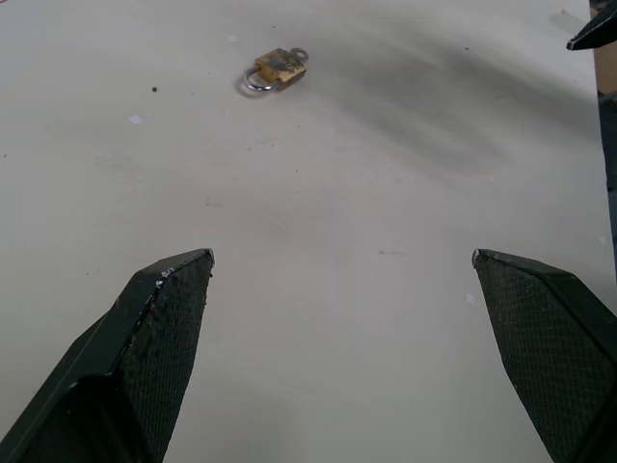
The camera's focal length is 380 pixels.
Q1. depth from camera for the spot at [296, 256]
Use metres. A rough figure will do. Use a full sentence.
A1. The camera sees the spot at [296, 256] at a depth of 0.17 metres.

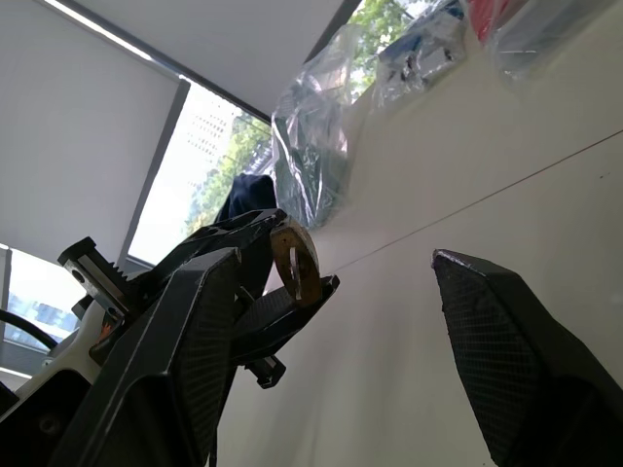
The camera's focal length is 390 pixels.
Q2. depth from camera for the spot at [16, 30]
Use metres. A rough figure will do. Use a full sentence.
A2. The camera sees the spot at [16, 30] at a depth of 0.91 metres.

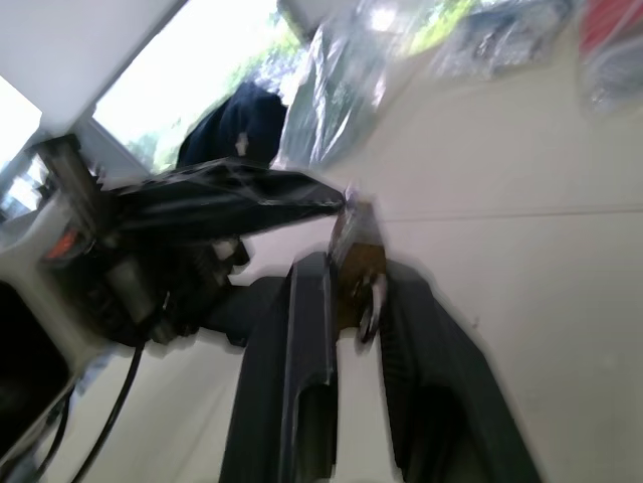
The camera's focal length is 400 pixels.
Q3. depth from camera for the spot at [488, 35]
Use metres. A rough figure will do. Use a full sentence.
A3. The camera sees the spot at [488, 35] at a depth of 0.44 metres.

